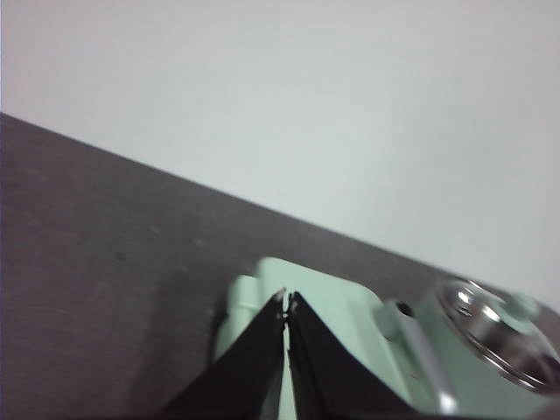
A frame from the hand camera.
Input: Tell me: the point at (x=45, y=70) or the lid at pixel (x=499, y=329), which is nearer the camera? Tell me briefly.
Output: the lid at pixel (x=499, y=329)
Input: Tell me: the point at (x=258, y=326) or the point at (x=451, y=160), which is nearer the camera? Tell me briefly.
Output: the point at (x=258, y=326)
Input: Tell me: the point at (x=219, y=227) or the point at (x=216, y=331), which is nearer the camera? Tell me briefly.
Output: the point at (x=216, y=331)
Input: What's the camera's distance to the point at (x=365, y=284)? Tell me briefly.
Output: About 692 mm from the camera.
Input: Estimate, in the real 3D scene, the distance from the lid at pixel (x=499, y=329) to the point at (x=365, y=284). Answer in a sentence.
Output: It's about 279 mm.
Input: How far away does the point at (x=262, y=149) sit from the point where this was shot? Tell me briefly.
Output: 728 mm.
Input: So how far is the point at (x=219, y=227) from the point at (x=451, y=160)? Tell me briefly.
Output: Roughly 485 mm in a straight line.
